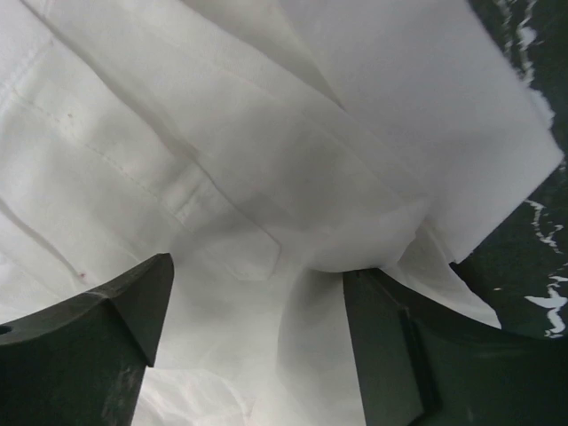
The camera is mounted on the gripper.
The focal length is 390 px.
- What's the depth to the shirt at (163, 133) in cm? No need to be exact. Use a full sentence.
- Looking through the camera, the shirt at (163, 133) is about 14 cm away.
- What's the as-the-crow-flies distance from the shirt at (163, 133) to point (555, 286) in cm? No need to be exact. Use a full sentence.
- The shirt at (163, 133) and point (555, 286) sit about 15 cm from each other.
- Point (518, 240) and point (554, 33): which of them is farther from the lens? Use a full sentence.
- In this photo, of point (518, 240) and point (554, 33), the more distant one is point (518, 240).
- Relative to the camera, is point (287, 394) farther off than point (555, 286)? Return a boolean.
- true
- Point (35, 87) or point (54, 376): which one is nearer the camera? Use a full sentence.
- Point (35, 87) and point (54, 376) differ in depth, and the closer of them is point (54, 376).
- What is the true 3D distance from point (360, 28) to point (518, 240) in cm? No need to be exact. Use a full sentence.
- The distance of point (360, 28) from point (518, 240) is about 9 cm.
